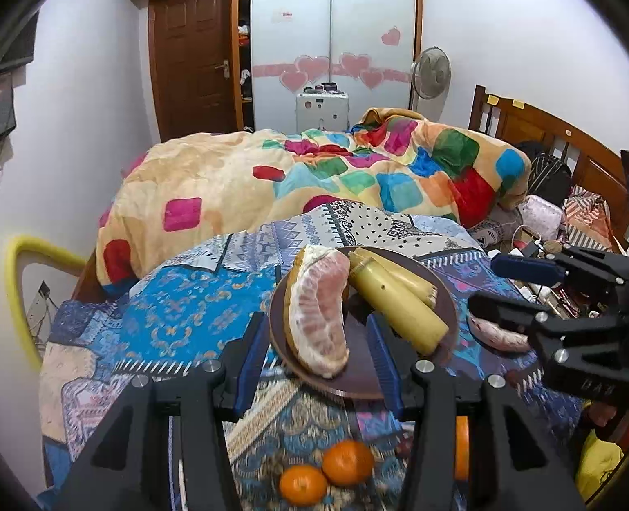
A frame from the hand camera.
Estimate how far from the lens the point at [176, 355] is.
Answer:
About 22.2 centimeters from the camera.
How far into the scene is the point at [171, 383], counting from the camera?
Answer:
Looks like 6.7 centimeters.
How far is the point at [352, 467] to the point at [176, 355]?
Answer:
Roughly 20.1 centimeters.
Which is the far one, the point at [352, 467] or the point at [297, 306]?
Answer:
Farther: the point at [297, 306]
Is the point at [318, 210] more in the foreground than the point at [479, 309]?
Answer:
No.
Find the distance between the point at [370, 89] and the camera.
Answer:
I'd estimate 174.0 centimeters.
